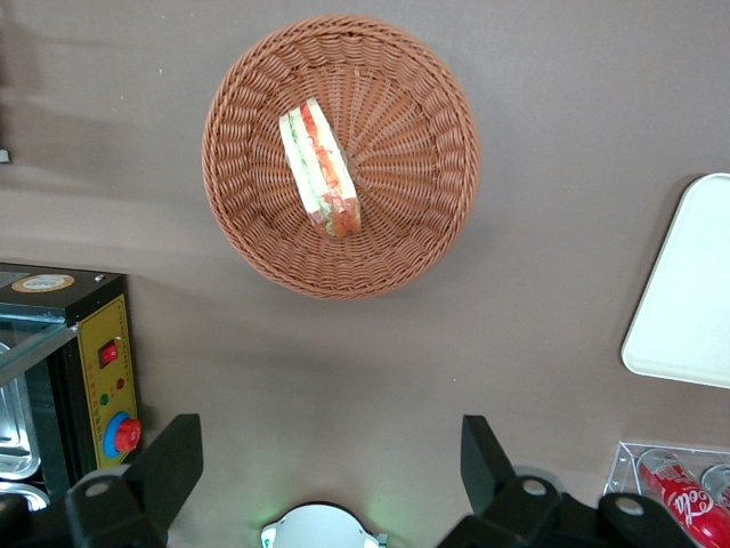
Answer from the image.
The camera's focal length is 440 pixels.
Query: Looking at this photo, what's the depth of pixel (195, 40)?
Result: It's roughly 48.3 centimeters from the lens.
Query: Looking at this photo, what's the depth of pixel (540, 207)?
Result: It's roughly 52.8 centimeters from the lens.
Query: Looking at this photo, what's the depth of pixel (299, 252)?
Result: It's roughly 54.0 centimeters from the lens.
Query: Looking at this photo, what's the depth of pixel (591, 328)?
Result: It's roughly 57.8 centimeters from the lens.
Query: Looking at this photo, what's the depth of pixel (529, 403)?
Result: It's roughly 61.8 centimeters from the lens.
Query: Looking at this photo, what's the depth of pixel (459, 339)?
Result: It's roughly 59.1 centimeters from the lens.
